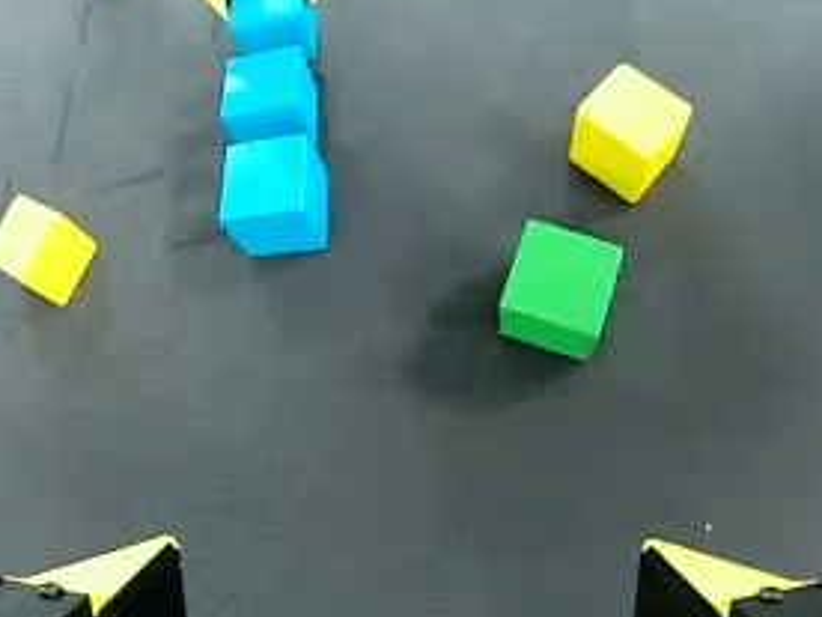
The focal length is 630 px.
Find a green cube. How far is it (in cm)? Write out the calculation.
Pixel: (561, 284)
Opposite edges: (511, 275), (608, 305)
Apparent size = sqrt((608 - 511)**2 + (305 - 275)**2) = 102 px
Real size ~ 2.9 cm
Depth = focal length * real size / apparent size = 630 * 2.9 / 102 = 17.9 cm
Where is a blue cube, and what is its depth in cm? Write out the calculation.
Pixel: (275, 195)
Opposite edges: (275, 138), (275, 254)
Apparent size = 254 - 138 = 116 px
Real size ~ 4.0 cm
Depth = focal length * real size / apparent size = 630 * 4.0 / 116 = 21.7 cm
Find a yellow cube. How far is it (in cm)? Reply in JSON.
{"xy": [626, 135], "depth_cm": 18.7}
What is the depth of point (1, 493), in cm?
20.8
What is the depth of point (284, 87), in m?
0.21
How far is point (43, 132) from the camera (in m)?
0.27
